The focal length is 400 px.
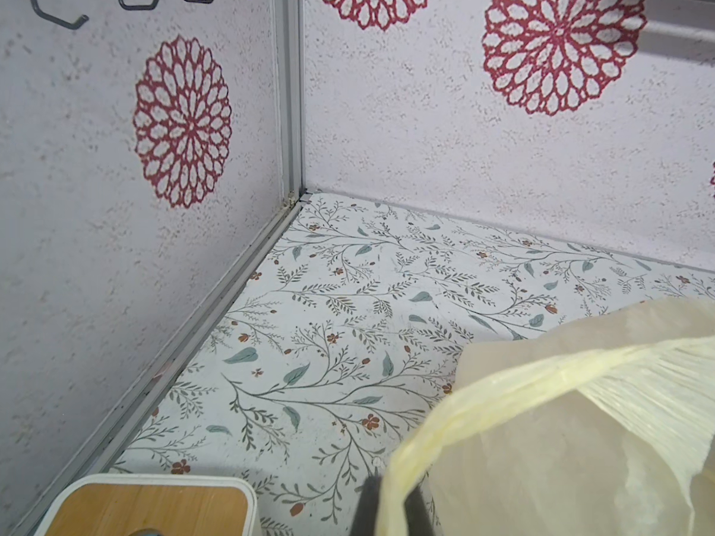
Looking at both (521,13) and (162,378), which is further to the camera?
(521,13)

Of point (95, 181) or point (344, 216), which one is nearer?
point (95, 181)

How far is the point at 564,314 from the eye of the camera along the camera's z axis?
47.9 cm

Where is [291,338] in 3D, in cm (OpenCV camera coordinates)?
(-6.8, 7.0, 43.9)

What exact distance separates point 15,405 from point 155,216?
0.183 meters

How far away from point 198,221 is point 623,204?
2.061 ft

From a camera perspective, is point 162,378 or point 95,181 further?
point 162,378

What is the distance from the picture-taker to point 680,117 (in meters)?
0.521

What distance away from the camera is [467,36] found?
1.780 ft

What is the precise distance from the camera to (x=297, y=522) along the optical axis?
1.000 ft

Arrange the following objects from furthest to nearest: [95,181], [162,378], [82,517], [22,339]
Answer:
[162,378], [95,181], [22,339], [82,517]

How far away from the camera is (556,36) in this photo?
513 mm

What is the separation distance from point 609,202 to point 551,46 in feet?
0.823

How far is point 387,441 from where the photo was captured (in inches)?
13.90

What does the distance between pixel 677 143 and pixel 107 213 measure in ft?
2.354

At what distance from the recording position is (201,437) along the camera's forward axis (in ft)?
1.164

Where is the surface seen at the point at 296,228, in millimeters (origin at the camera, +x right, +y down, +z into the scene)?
(-86, -55, 591)

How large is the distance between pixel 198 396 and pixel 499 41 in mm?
552

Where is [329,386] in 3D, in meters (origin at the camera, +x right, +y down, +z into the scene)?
(-0.025, 0.108, 0.396)

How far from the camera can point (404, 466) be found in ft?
0.285

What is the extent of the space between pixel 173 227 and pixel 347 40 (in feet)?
1.169

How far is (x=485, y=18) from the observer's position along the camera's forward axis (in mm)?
525

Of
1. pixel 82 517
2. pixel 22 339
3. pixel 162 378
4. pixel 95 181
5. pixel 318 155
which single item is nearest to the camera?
pixel 82 517
